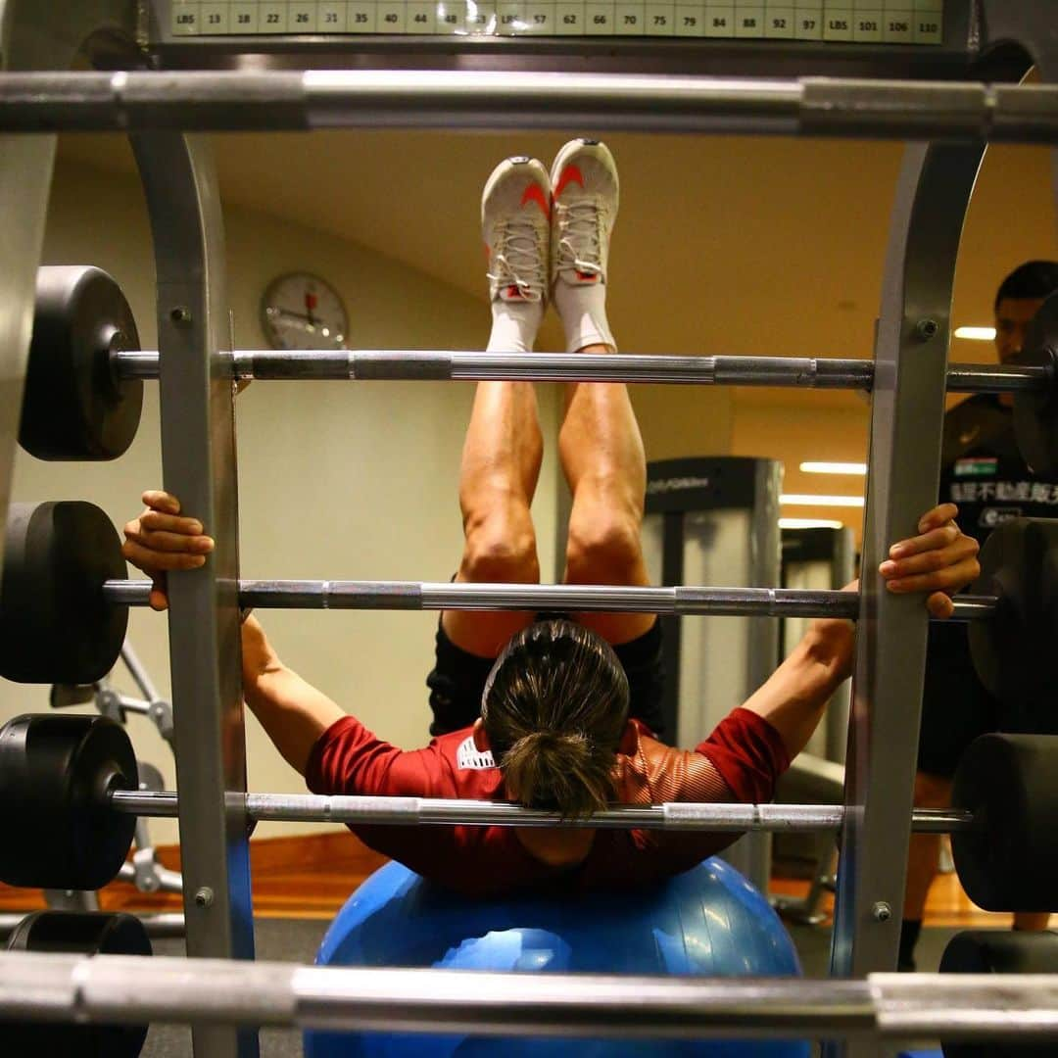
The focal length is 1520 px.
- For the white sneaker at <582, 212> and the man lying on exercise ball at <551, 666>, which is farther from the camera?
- I'd go with the white sneaker.
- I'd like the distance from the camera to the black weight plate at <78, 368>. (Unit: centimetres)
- Roughly 162.4 centimetres from the viewpoint.
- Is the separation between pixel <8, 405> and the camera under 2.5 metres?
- yes
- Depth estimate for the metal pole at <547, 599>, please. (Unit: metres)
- 1.732 metres.
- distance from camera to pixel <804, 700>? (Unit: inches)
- Somewhere near 72.4 inches.
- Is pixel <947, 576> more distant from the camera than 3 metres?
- no
